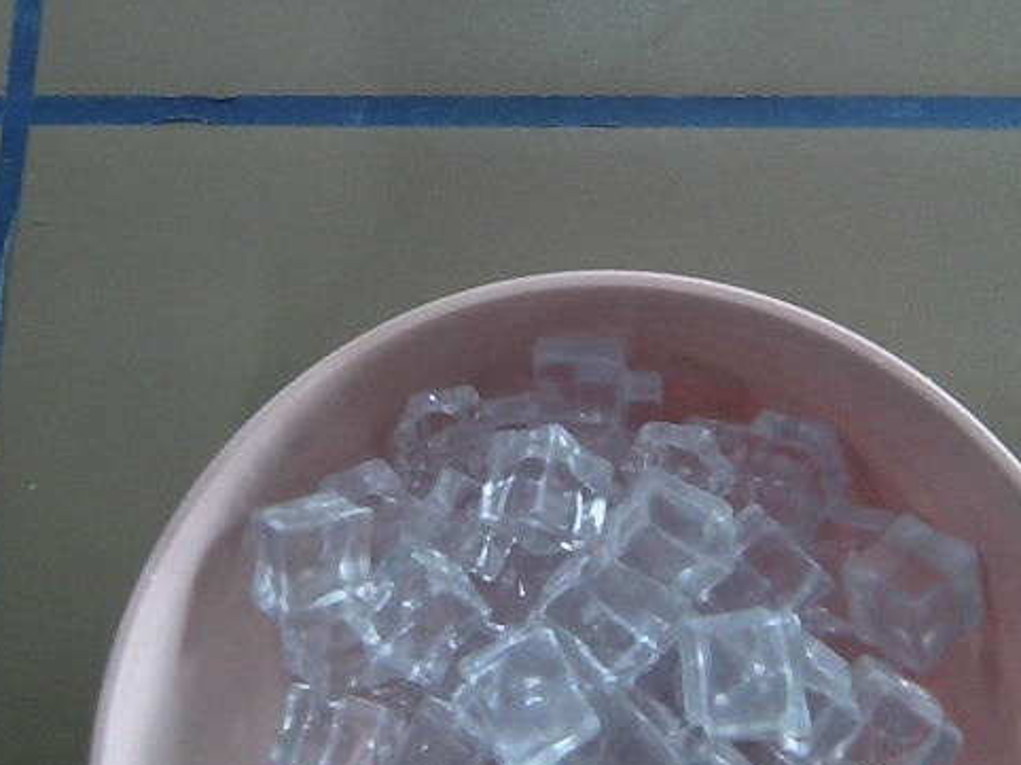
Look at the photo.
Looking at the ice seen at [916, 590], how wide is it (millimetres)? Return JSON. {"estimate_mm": 31}
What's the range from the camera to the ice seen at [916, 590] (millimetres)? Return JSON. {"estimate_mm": 217}
